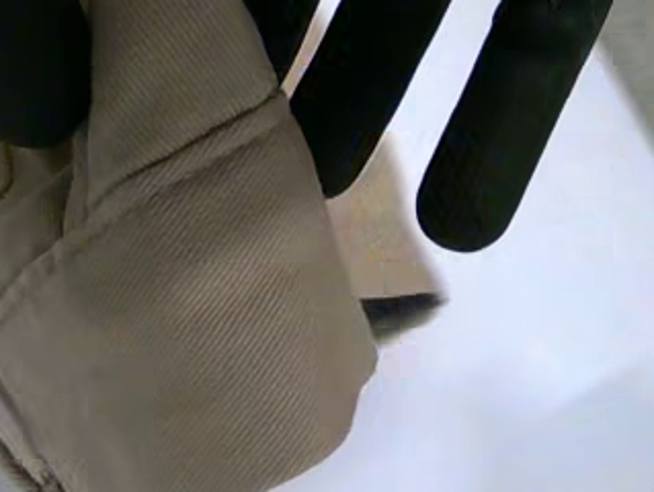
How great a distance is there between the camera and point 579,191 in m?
0.607

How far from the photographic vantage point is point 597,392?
51.8 centimetres

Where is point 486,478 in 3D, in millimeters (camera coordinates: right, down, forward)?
(78, 116, 422)

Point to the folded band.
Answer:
(179, 312)

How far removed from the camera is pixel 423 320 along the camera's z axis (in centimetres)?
43.5

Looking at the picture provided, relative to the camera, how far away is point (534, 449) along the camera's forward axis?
455 mm

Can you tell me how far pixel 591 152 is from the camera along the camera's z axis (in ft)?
2.115

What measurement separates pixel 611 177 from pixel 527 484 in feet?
0.977

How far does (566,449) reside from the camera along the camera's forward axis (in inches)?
18.70

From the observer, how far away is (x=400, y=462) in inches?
15.24

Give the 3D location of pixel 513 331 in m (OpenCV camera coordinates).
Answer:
(0.105, 0.048, 0.484)

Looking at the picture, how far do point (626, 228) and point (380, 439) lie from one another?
0.333 metres

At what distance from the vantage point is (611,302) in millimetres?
574
